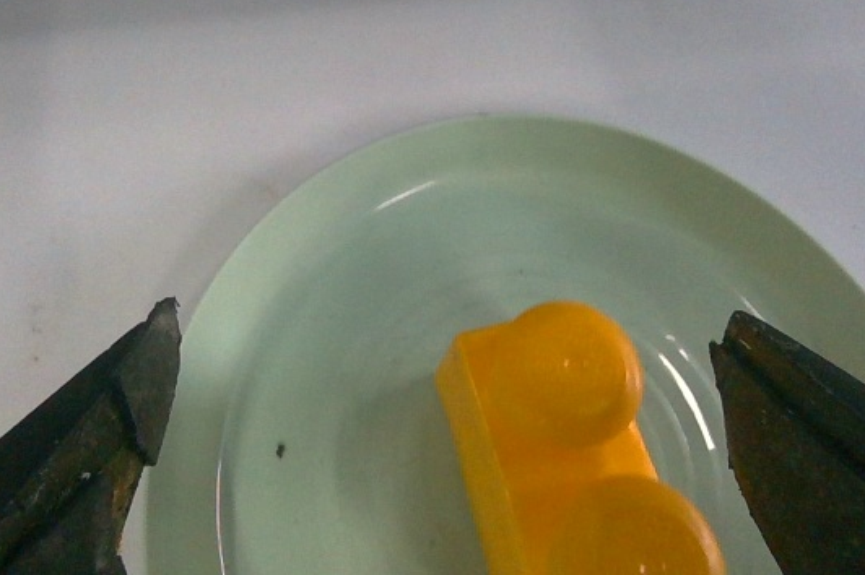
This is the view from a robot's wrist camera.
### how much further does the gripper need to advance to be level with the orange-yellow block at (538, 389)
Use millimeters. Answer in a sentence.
The along-axis distance from the fingertips to the orange-yellow block at (538, 389) works out to 10 mm.

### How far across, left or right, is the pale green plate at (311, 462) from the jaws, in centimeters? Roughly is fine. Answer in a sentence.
The lateral move that lines the hand up with the pale green plate at (311, 462) is 3 cm left.

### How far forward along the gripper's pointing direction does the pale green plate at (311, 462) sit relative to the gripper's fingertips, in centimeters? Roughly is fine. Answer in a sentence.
The approach-axis offset between the TCP and the pale green plate at (311, 462) is 3 cm.

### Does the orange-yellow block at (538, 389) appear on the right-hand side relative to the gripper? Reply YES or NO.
YES

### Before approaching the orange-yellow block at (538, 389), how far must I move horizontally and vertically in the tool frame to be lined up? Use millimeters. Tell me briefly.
Shift 19 mm right and 20 mm down.

